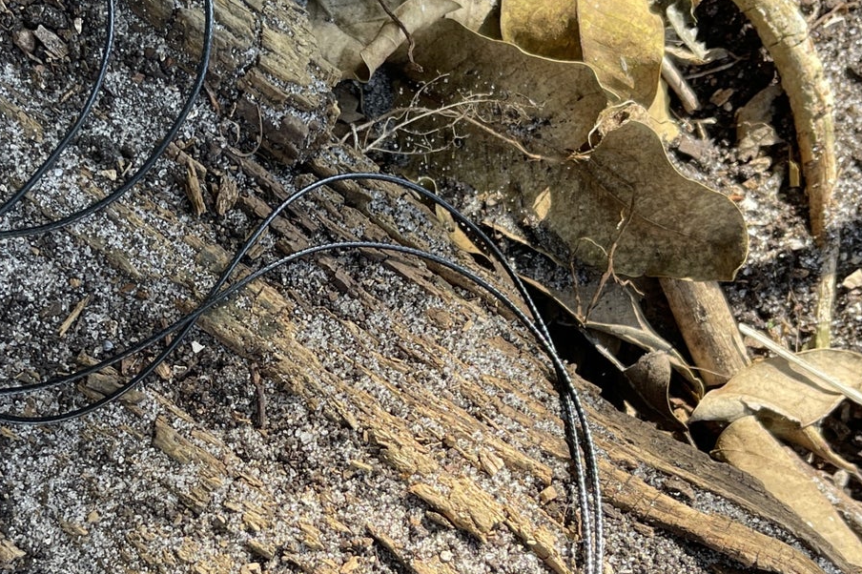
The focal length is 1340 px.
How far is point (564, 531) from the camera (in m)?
0.25
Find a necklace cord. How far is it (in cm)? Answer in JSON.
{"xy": [228, 282], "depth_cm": 24.4}
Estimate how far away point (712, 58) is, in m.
0.29
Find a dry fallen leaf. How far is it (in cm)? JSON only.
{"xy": [553, 166], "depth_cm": 26.1}
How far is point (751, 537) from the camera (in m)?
0.25
